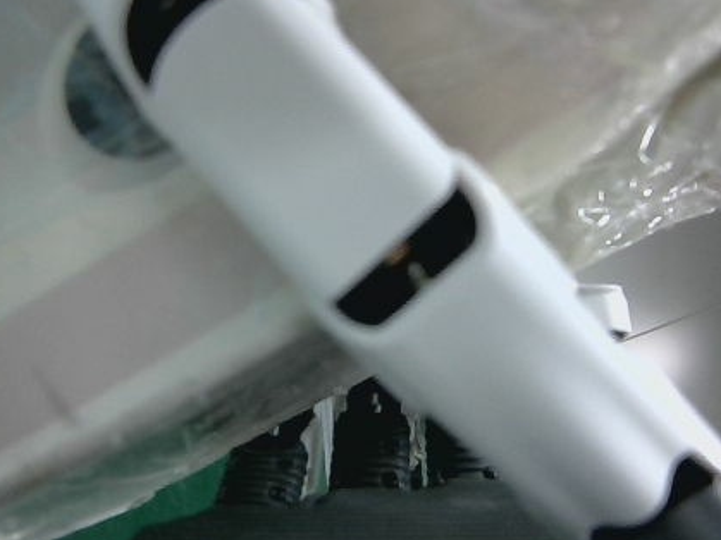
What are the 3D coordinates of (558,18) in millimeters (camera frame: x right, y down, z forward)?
(24, -31, 97)

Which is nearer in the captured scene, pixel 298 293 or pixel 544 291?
pixel 544 291

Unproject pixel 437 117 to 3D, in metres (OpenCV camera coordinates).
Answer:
(0.010, -0.019, 0.099)

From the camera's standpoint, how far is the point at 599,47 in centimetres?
9.6

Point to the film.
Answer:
(23, 367)

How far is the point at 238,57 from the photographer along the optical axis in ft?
0.254

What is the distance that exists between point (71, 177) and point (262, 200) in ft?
0.169

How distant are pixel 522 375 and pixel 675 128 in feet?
0.195

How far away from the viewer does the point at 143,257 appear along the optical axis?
0.110m

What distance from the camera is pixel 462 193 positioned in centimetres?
7.5

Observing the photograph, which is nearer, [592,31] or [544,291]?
[544,291]

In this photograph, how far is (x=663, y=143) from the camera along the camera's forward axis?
0.117 m

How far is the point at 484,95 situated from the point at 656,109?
2.6 cm

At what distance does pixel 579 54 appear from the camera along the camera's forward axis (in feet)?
0.314

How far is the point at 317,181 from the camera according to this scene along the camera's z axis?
76 millimetres

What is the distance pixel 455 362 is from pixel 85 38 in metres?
0.081

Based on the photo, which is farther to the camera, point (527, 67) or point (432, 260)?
point (527, 67)

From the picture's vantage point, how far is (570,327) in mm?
75
